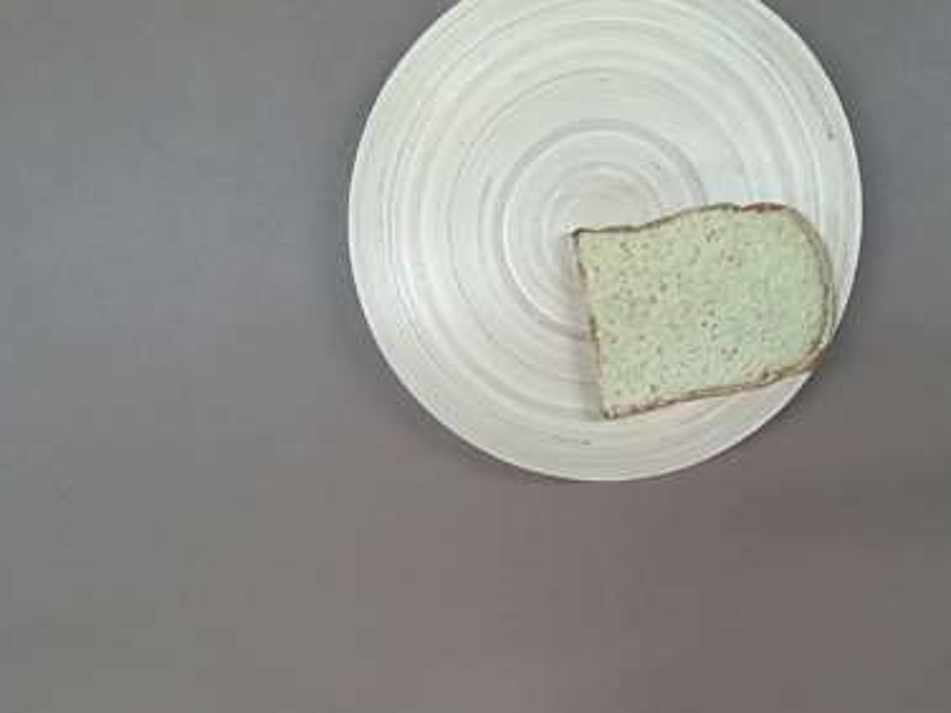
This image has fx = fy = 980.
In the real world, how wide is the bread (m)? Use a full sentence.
Edge to edge, the bread spans 0.145 metres.
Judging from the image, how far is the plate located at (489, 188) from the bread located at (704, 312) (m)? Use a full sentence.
A string stretched from the plate to the bread would measure 0.152 metres.
